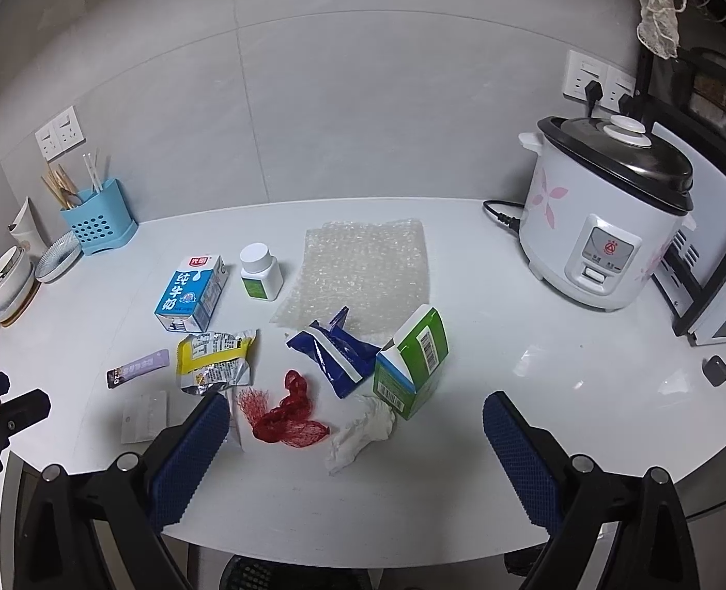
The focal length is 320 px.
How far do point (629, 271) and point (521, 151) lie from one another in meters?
0.293

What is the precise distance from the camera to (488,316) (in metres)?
0.376

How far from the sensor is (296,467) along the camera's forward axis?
0.860 ft

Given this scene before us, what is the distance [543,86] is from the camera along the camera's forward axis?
375 millimetres

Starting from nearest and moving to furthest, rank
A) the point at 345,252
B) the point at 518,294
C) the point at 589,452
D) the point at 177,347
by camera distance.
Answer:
the point at 589,452
the point at 177,347
the point at 518,294
the point at 345,252

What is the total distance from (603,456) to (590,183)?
29.8cm

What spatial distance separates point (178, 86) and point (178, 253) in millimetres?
298

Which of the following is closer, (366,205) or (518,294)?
(518,294)

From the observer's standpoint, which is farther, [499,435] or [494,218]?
[494,218]

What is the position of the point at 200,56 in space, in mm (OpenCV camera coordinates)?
(-253, -381, 346)

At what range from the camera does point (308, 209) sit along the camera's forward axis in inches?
21.62

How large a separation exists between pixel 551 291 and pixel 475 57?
1.214 ft

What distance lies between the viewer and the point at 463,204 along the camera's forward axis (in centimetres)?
55.0

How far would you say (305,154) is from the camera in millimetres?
498

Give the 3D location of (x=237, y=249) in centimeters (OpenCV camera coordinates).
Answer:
(-20.2, -7.5, 48.3)

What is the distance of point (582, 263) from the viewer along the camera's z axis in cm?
32.0

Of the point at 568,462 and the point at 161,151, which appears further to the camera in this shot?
the point at 161,151

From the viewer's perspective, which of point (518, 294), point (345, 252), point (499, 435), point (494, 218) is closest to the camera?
point (499, 435)

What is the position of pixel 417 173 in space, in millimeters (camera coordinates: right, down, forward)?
(96, -212, 524)

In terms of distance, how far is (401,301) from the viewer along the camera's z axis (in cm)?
39.6

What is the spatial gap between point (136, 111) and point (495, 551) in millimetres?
794

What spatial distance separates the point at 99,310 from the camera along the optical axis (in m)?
0.408

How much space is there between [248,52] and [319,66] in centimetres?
11.4
